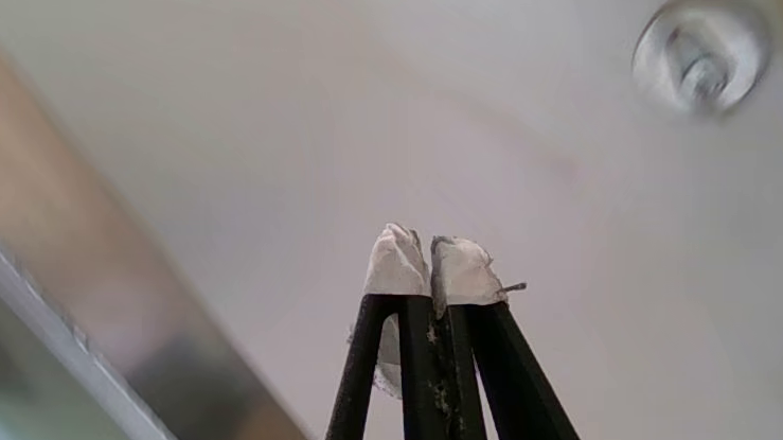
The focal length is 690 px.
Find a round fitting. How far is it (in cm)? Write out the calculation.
Position in the image: (699, 55)
Opposite edges: (649, 21), (760, 81)
Size in the image = √((760 - 649)² + (81 - 21)²) = 126 px
Actual size ≈ 5.7 cm
Depth = focal length × actual size / size in the image = 690 × 5.7 / 126 = 31.2 cm
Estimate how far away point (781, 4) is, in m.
0.291
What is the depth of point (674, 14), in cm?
30.7
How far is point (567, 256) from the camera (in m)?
0.385
